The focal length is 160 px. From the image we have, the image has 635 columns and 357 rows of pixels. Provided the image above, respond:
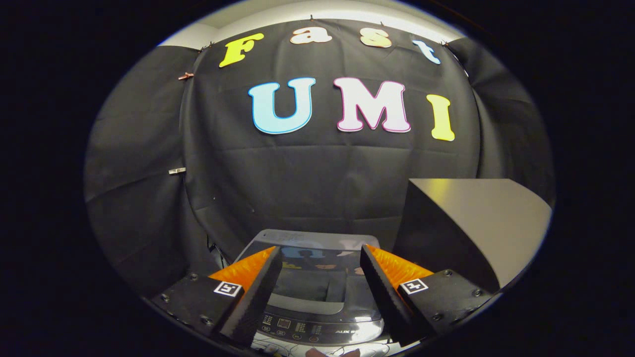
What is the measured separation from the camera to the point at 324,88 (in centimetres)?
60.2

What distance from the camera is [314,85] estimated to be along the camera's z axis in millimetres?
597

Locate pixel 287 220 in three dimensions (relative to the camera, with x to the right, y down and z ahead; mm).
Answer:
(-170, 200, 772)

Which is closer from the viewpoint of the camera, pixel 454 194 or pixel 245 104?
pixel 454 194

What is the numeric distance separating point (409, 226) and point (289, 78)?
0.799 m

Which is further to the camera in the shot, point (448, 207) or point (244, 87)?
point (244, 87)

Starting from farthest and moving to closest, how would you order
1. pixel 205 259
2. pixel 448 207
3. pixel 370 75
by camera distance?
pixel 205 259, pixel 370 75, pixel 448 207

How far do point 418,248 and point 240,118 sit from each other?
0.839 metres

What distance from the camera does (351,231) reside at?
784 mm

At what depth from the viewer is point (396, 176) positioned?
0.712 meters

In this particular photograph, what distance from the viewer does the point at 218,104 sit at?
608 mm

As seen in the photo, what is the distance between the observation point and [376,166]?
2.299 feet

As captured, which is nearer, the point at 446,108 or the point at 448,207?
the point at 448,207

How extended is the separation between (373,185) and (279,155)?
0.451 meters

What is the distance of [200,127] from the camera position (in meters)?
0.639

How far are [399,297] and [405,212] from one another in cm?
28.8

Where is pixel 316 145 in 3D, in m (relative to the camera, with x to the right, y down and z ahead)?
(-0.022, -0.196, 0.677)

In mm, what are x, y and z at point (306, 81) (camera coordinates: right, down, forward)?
(-70, -540, 591)

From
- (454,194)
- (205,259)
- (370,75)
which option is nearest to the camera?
(454,194)

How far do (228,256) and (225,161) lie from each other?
700 mm

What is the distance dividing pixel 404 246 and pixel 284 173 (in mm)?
580

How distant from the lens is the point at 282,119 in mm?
642

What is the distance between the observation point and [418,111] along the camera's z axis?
61.7 centimetres
